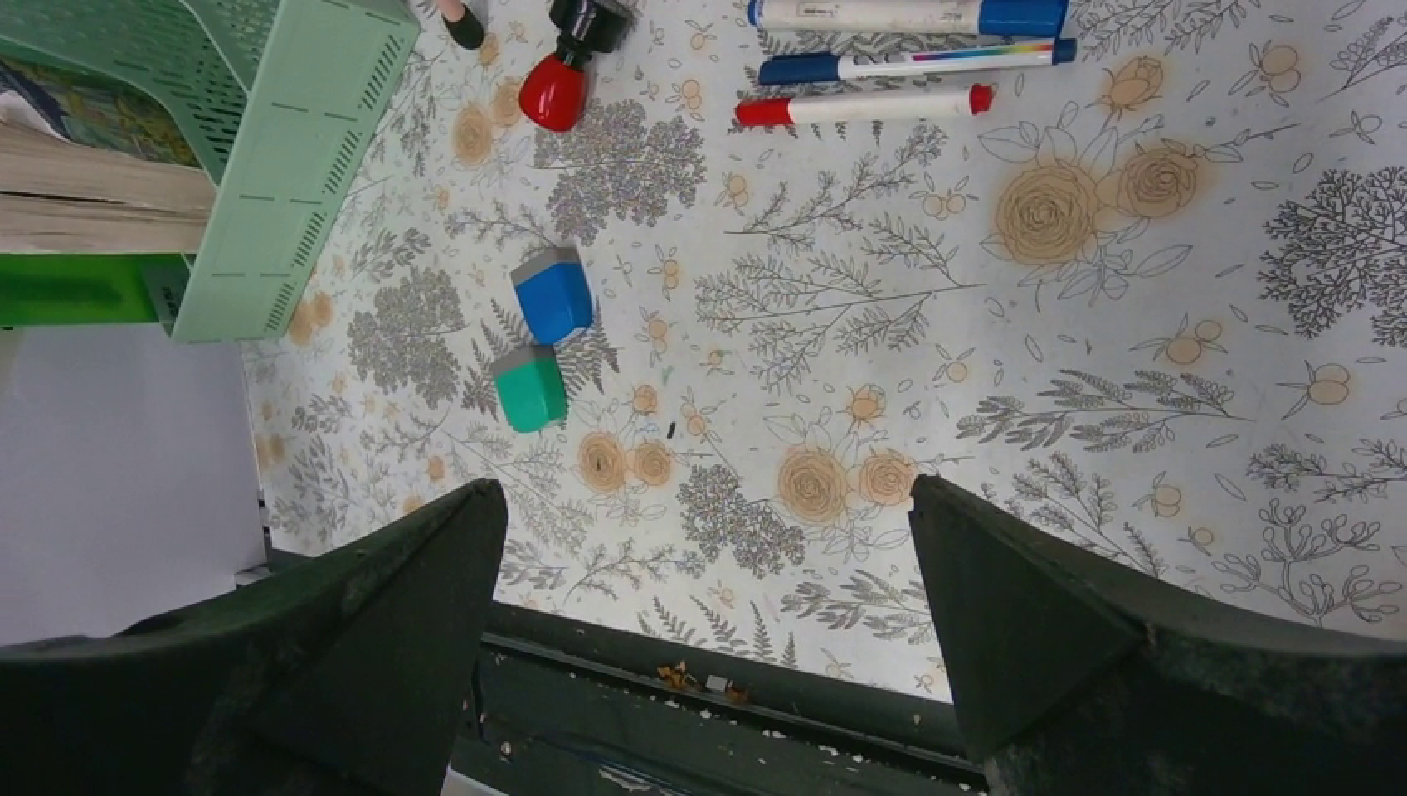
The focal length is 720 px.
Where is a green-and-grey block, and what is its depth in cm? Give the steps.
Pixel: (530, 385)
Endpoints: (519, 348), (542, 428)
Apparent size = sqrt((542 - 519)^2 + (428 - 348)^2) = 83 px
Physical size ≈ 5.3 cm
Depth = focal length * physical size / apparent size = 720 * 5.3 / 83 = 46.0 cm
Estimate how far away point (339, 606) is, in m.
0.09
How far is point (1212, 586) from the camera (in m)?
0.29
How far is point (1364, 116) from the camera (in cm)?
24.5
